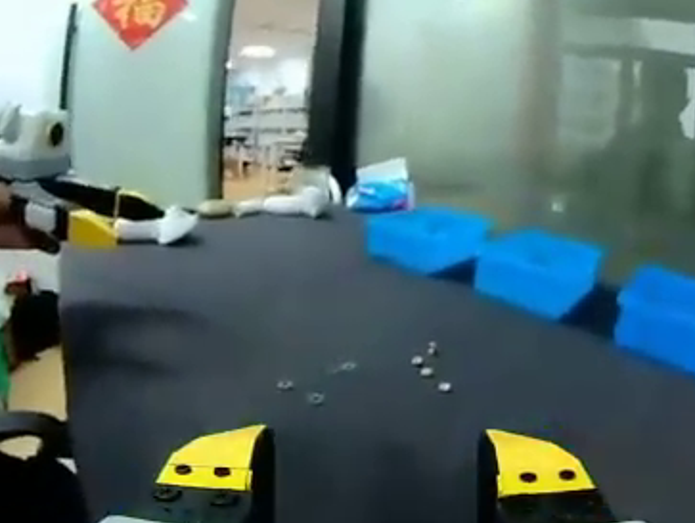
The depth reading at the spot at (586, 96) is 544 mm.
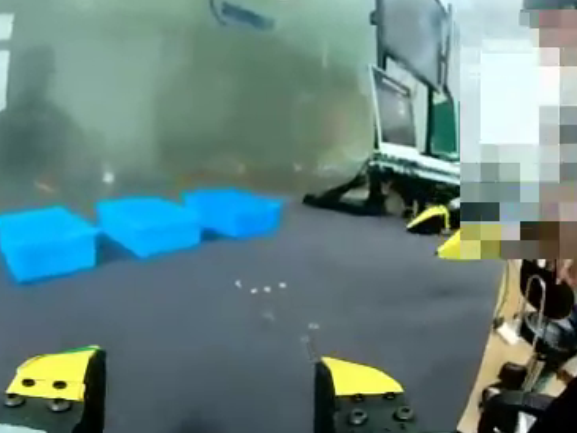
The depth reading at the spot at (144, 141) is 687 mm.
